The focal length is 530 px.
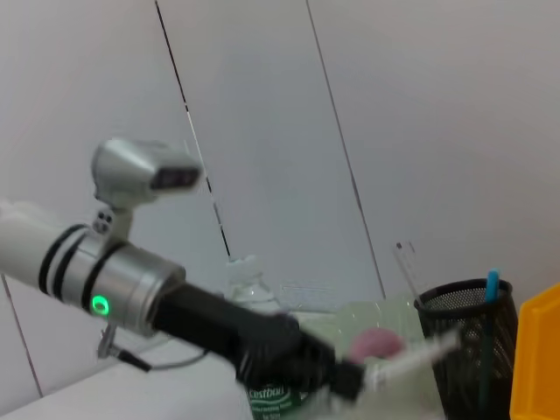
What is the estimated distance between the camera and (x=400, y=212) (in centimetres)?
72.9

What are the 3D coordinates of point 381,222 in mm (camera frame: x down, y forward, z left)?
(16, 761, -137)

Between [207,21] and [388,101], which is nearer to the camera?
[388,101]

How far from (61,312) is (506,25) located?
79.5cm

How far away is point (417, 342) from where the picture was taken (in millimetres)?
624

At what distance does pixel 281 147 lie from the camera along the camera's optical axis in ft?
2.914

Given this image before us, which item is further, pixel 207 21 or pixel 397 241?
pixel 207 21

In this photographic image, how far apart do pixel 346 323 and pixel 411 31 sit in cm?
36.7

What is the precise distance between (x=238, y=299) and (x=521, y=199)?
0.336 metres

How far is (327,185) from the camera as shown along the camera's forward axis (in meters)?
0.826

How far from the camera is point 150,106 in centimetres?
102.9

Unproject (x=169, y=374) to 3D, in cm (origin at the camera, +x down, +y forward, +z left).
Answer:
(24.9, 81.1, 17.7)

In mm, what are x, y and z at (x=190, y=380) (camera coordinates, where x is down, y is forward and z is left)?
(242, 763, 137)

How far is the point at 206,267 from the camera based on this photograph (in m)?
1.076

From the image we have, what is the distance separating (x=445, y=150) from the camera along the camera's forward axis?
2.138 ft

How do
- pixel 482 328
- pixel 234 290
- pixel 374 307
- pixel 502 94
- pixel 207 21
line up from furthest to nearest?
pixel 207 21
pixel 374 307
pixel 502 94
pixel 234 290
pixel 482 328

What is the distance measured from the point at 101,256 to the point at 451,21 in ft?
1.503

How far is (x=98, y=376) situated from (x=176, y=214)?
323mm

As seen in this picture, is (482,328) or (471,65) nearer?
(482,328)

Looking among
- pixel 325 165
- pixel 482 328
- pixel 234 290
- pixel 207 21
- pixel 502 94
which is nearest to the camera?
pixel 482 328

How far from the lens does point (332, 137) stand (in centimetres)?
79.4

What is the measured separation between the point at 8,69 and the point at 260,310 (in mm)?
672

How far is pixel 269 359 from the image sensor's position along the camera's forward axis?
14.91 inches
